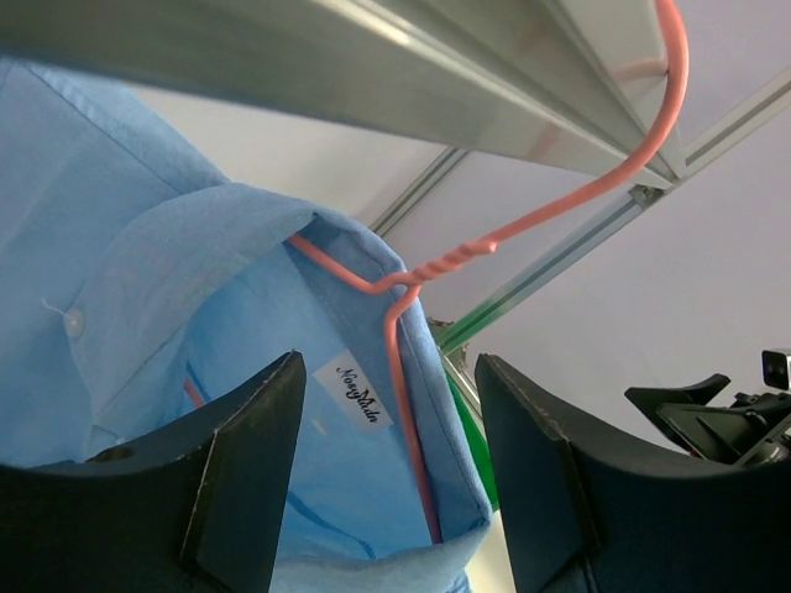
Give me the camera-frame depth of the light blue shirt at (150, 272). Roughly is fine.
16 centimetres
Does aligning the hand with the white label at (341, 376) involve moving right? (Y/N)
N
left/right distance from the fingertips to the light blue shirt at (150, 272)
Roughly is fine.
8 centimetres left
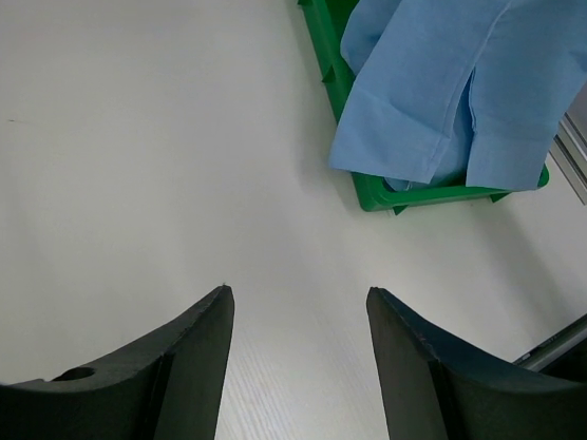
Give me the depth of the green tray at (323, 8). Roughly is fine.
47 centimetres
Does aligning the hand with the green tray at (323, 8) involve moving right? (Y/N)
Y
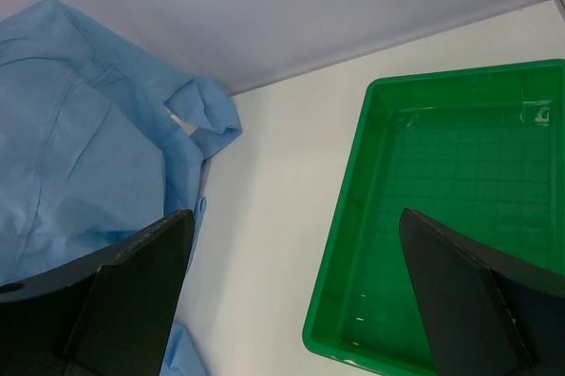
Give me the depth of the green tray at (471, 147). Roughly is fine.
48 centimetres
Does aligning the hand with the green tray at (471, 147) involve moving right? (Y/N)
Y
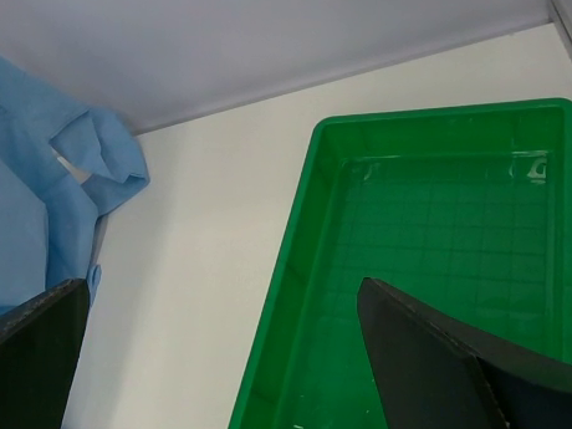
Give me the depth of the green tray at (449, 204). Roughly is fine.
49 centimetres
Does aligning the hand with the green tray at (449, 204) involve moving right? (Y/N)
Y
